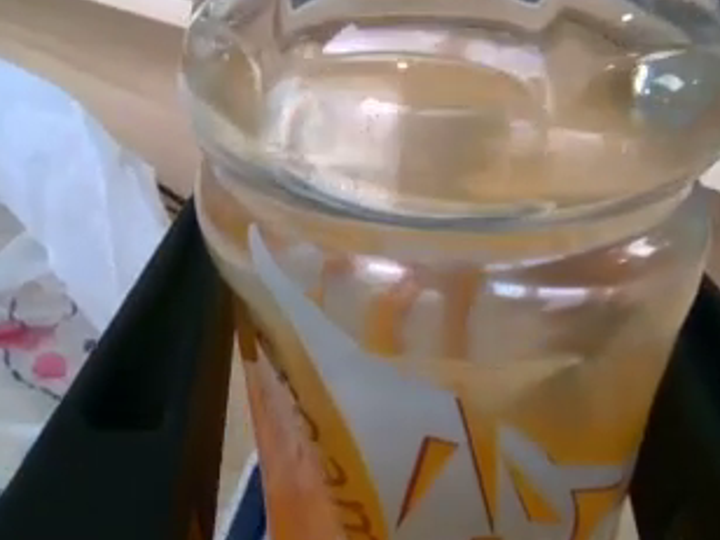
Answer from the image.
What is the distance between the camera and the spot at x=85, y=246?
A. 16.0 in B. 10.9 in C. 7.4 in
A
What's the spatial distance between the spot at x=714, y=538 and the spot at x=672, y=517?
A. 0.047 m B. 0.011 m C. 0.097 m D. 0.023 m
B
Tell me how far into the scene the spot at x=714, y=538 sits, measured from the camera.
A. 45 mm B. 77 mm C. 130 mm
B
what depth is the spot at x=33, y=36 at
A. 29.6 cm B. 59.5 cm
B
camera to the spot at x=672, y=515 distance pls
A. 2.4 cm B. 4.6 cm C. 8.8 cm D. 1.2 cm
C
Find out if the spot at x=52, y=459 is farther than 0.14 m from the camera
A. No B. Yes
A
